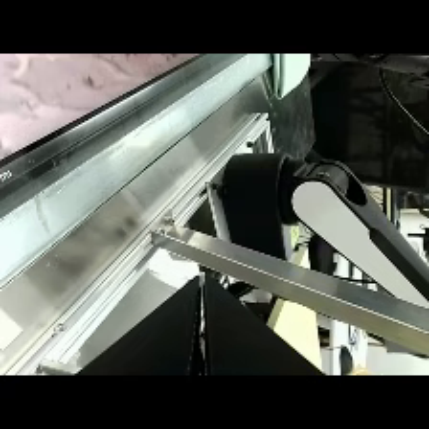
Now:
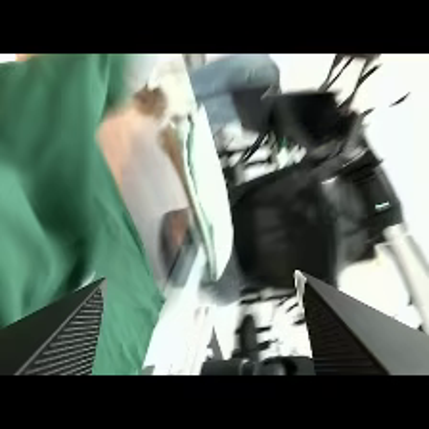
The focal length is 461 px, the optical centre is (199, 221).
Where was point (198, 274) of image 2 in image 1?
[255, 69]
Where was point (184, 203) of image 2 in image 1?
out of view
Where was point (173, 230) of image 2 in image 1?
out of view
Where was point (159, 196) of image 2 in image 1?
out of view
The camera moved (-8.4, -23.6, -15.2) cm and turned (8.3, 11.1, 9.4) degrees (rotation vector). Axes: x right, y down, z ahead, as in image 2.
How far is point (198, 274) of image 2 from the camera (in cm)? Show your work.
In image 1: (255, 69)
Lens distortion: small
Corrected for the turn = (255, 69) rotated by (-8.3, -11.1, -9.4) degrees = (146, 140)
Parallax in y = 140 - 274 = -134 px
Pixels from centre = 140 - 221 = -81 px
Depth = (focal length * move down - pixels from centre * move ahead) / parallax = (461 * (-23.6) - (-81) * (-15.2)) / (-134) = (-10879.6 - 1231.2) / (-134) = -12110.8 / (-134) = 90.4 cm
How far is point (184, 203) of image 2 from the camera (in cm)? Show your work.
In image 1: out of view, so can't triangulate
Depth by eye: about 89.1 cm
